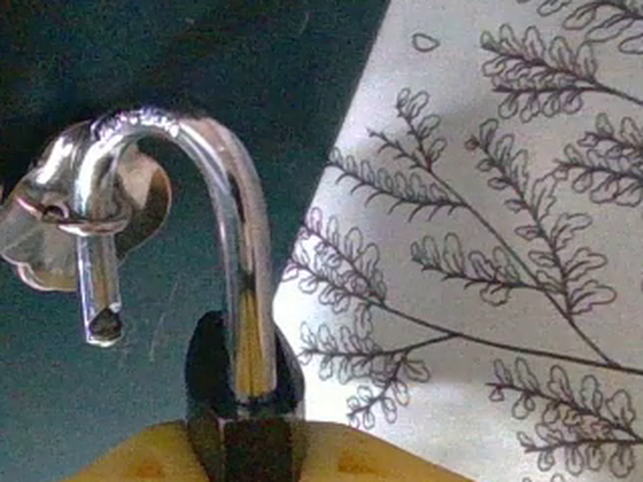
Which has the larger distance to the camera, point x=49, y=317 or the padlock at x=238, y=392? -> Point x=49, y=317
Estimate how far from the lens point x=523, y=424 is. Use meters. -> 0.105 meters
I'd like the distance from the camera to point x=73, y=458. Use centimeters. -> 12.4 centimeters
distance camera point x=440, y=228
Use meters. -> 0.110 meters
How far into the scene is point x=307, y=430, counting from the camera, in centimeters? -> 8.9 centimeters
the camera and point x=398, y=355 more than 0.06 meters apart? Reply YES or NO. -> YES
